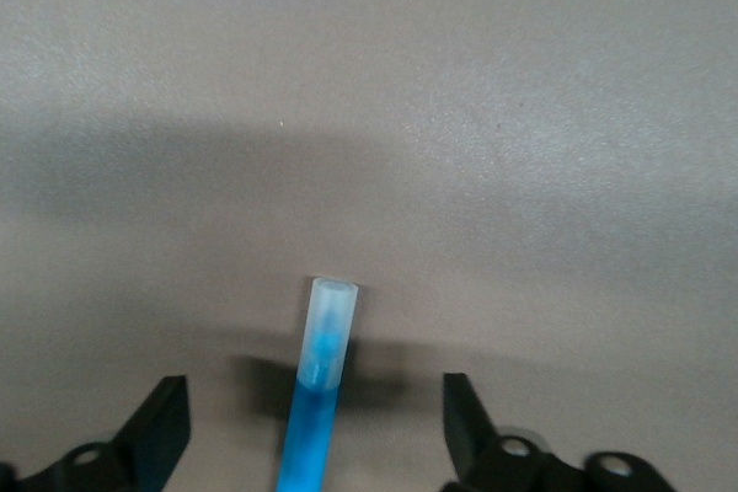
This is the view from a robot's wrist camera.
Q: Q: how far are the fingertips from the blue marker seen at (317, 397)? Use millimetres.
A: ~6 mm.
